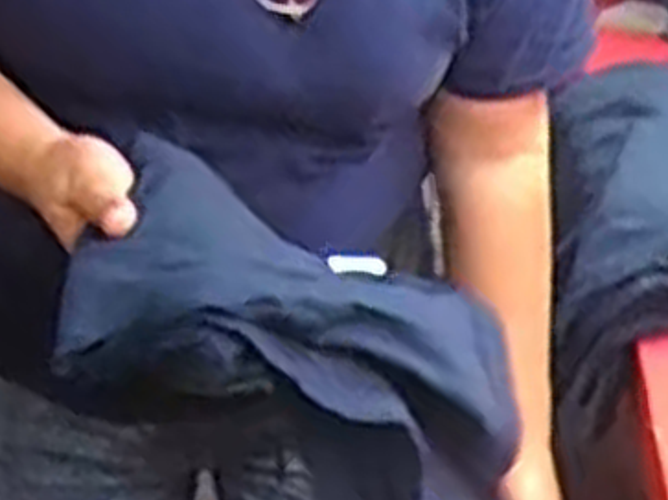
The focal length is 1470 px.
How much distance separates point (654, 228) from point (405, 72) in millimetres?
264

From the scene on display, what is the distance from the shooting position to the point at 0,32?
40.77 inches

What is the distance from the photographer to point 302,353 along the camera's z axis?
2.551 ft

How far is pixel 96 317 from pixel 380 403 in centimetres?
15.6

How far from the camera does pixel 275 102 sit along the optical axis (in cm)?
102.4

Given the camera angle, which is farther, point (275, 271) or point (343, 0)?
point (343, 0)

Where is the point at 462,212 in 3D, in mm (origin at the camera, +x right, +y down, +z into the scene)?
(102, -30, 1158)

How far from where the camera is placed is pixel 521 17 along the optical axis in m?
1.067

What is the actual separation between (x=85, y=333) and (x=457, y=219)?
449 millimetres

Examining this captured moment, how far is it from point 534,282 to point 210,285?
1.556ft

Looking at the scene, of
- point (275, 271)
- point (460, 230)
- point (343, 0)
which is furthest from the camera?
point (460, 230)

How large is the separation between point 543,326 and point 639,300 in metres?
0.097

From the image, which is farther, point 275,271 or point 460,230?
point 460,230

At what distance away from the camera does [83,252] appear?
33.06 inches

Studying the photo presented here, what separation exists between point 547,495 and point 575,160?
17.20 inches

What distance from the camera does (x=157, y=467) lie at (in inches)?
48.58

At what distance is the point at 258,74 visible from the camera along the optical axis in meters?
1.010

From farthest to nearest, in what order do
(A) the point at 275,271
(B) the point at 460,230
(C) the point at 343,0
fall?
(B) the point at 460,230 → (C) the point at 343,0 → (A) the point at 275,271

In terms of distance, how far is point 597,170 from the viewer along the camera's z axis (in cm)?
140.5

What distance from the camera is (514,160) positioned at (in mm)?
1155

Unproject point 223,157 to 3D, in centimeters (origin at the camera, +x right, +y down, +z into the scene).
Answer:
(-7.6, -6.4, 104.2)

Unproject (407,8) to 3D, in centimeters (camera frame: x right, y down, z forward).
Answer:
(5.1, -16.5, 100.9)
